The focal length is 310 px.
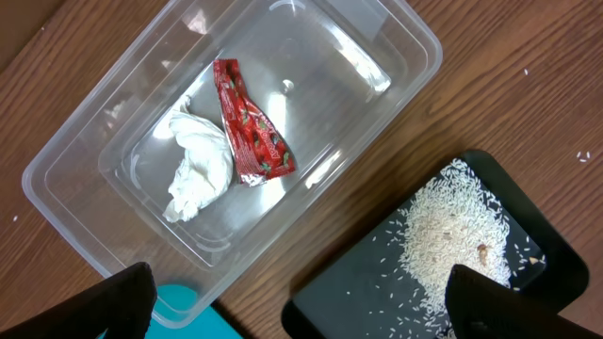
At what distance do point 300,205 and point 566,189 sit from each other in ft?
1.007

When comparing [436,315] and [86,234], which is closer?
[86,234]

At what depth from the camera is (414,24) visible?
0.232 metres

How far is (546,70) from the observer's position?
0.323m

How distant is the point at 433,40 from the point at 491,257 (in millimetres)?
255

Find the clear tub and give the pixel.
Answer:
(377, 56)

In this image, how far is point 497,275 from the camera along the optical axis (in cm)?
34.2

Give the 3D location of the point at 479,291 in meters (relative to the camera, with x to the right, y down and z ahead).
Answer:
(0.047, 0.032, 0.078)

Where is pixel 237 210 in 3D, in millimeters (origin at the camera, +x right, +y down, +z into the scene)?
(-69, 48, 347)

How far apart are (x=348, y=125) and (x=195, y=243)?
0.219 m

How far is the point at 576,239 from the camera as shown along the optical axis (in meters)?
0.338

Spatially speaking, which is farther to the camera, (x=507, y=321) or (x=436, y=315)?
(x=436, y=315)

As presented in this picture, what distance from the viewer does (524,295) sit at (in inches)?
13.39

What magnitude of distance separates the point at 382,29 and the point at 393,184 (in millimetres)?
160

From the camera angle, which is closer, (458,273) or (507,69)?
(458,273)

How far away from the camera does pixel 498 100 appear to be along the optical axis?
32.8cm

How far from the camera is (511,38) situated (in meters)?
0.321

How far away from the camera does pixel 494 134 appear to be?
331 millimetres
